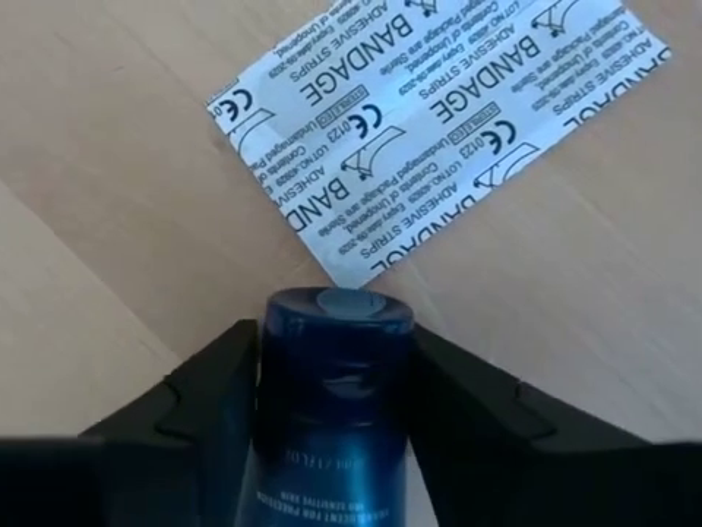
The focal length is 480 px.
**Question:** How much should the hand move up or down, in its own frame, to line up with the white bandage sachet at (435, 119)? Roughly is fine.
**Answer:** 5 cm up

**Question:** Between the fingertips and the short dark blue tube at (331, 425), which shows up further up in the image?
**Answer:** the fingertips

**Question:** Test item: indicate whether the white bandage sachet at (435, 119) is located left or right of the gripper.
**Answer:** right

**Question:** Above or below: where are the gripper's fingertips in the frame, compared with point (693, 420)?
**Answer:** above

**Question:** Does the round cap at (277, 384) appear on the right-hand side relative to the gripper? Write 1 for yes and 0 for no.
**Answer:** 0

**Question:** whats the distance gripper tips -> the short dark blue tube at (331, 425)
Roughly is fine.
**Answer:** 3 cm

